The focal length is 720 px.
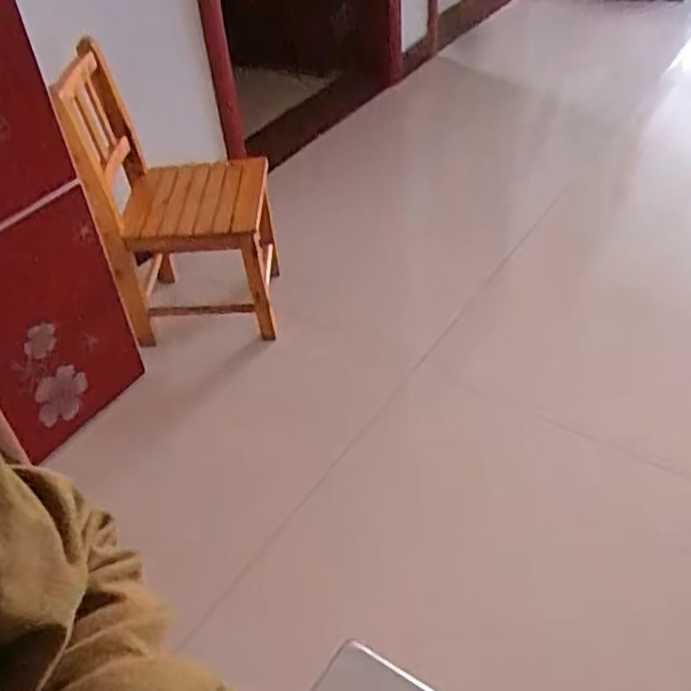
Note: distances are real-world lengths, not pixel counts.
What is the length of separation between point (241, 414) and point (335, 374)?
0.257 m

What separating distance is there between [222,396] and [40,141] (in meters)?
0.771

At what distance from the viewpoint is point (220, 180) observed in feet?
4.568

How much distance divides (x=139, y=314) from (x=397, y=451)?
64.2 cm

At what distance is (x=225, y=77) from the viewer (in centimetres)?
153.6

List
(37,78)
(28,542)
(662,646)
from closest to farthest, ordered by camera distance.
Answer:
(28,542), (37,78), (662,646)

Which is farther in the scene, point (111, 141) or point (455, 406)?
point (455, 406)

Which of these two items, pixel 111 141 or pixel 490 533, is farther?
pixel 490 533

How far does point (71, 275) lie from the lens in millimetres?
1276

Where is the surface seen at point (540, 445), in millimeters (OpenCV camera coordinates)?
(401, 206, 1481)

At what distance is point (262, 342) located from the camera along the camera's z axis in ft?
5.394

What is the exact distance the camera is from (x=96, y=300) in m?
1.342

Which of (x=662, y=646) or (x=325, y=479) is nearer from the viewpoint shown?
(x=662, y=646)

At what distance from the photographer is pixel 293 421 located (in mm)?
1703

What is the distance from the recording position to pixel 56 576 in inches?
10.57

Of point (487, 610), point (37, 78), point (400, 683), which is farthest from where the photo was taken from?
point (487, 610)

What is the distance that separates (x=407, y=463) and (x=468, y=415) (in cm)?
18.2

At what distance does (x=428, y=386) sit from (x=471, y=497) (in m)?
0.259

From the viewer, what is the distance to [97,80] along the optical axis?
4.288 feet

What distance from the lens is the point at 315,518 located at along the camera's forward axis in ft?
5.460

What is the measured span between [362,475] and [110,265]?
717 mm

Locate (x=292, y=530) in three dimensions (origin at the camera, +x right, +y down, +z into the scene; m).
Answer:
(-0.124, 0.432, 1.682)

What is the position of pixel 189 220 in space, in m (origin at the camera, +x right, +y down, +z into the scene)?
(-0.298, -0.239, 1.372)
